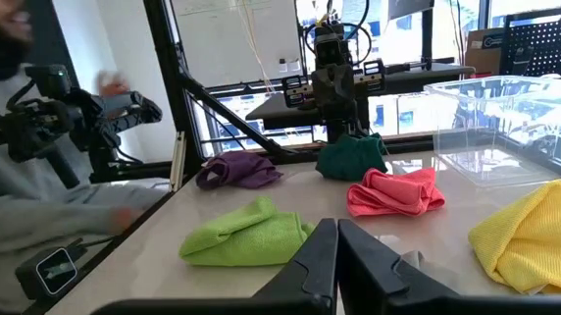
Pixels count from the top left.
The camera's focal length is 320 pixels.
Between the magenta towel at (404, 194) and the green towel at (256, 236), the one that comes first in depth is the green towel.
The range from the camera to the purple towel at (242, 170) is 0.649 m.
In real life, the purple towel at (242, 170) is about 0.152 m long.
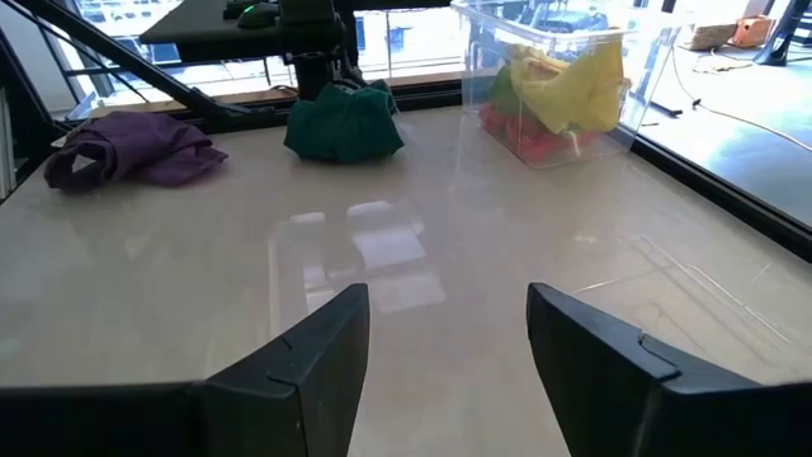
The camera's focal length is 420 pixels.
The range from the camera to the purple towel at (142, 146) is 0.447 m.
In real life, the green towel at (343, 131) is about 0.120 m long.
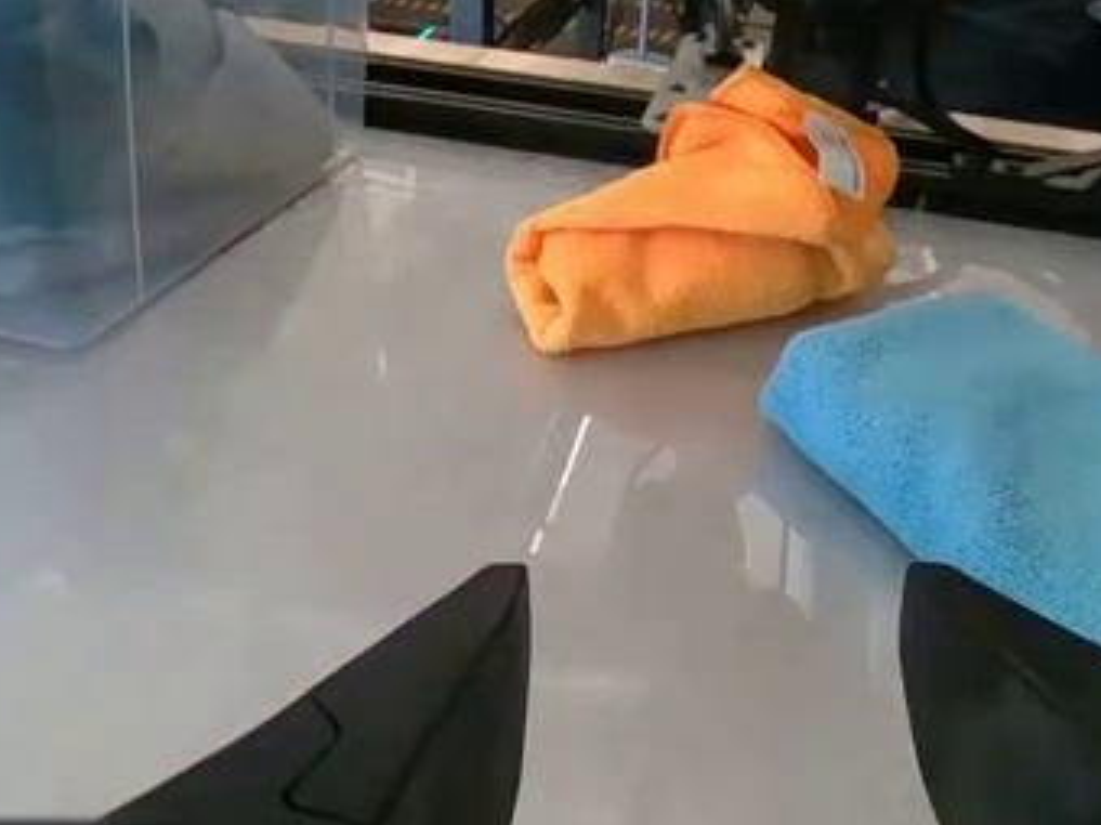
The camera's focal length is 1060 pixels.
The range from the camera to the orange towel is 0.355 m.
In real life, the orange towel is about 0.140 m long.
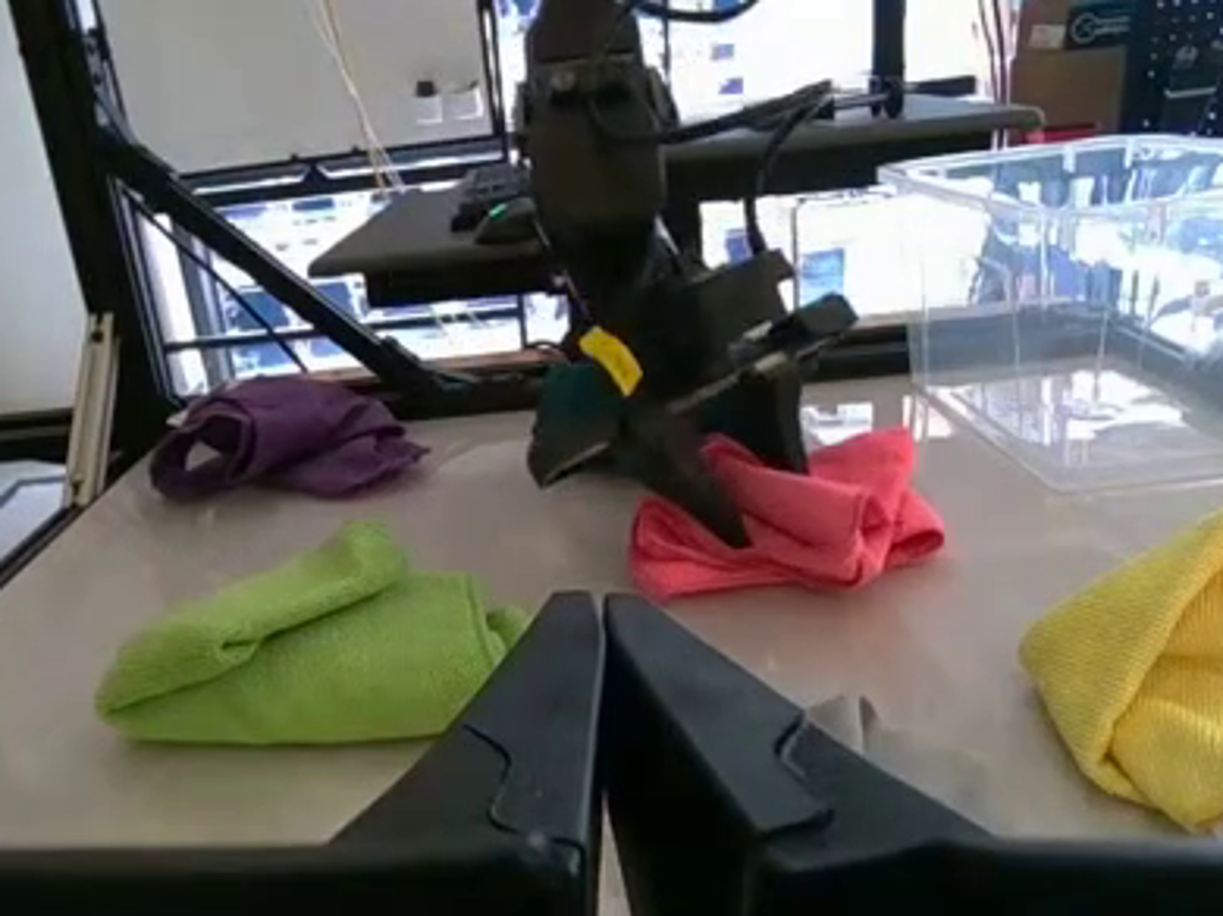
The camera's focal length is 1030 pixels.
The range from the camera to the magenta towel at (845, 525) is 0.443 m.
